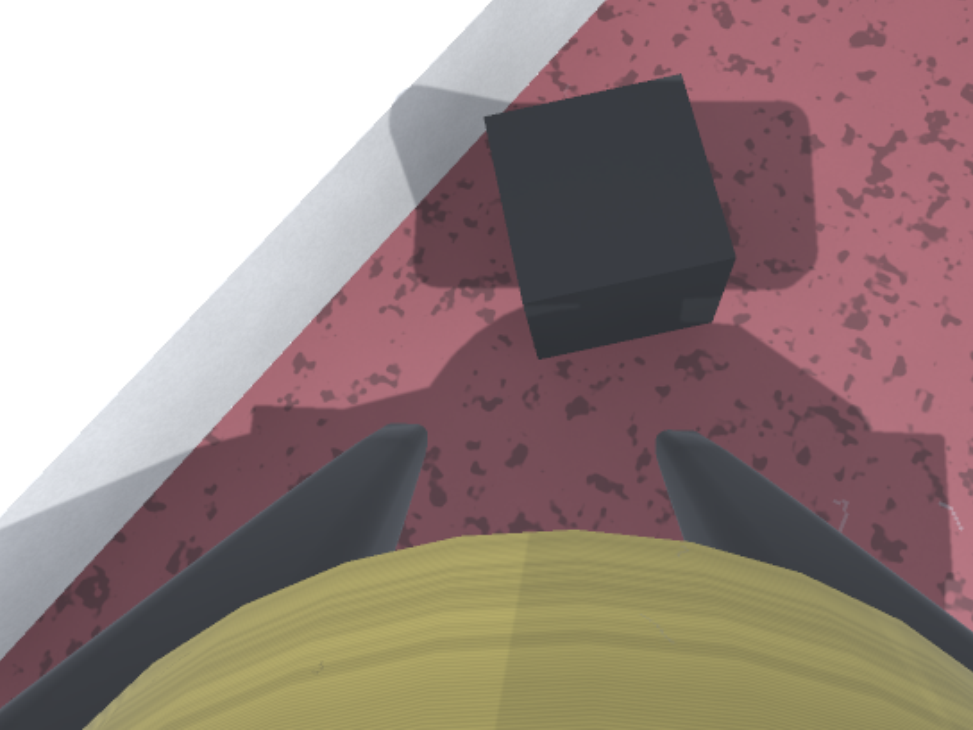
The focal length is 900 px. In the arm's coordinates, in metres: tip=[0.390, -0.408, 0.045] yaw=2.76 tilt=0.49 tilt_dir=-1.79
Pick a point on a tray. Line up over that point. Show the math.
Tray: pixel (179, 124)
Going straight down, the gripper lands at: (546, 453)
Gap right in the image ~ -0.077 m
Gap up in the image ~ 0.068 m
Image right, in the arm's axes = (cos(yaw), sin(yaw)) = (cos(2.76), sin(2.76)) = (-0.928, 0.372)
Image up, in the arm's axes = (-sin(yaw), cos(yaw)) = (-0.372, -0.928)
Move = gap right * image right + gap up * image up = -0.077 * (-0.928, 0.372) + 0.068 * (-0.372, -0.928) = (0.046, -0.092) m
Goal = tip + move = (0.390, -0.408) + (0.046, -0.092) = (0.436, -0.500) m
Length of the move = sqrt(0.046**2 + (-0.092)**2) = 0.103 m
Lined up before moving (within 0.02 m)? 0.103 >= 0.02, so no
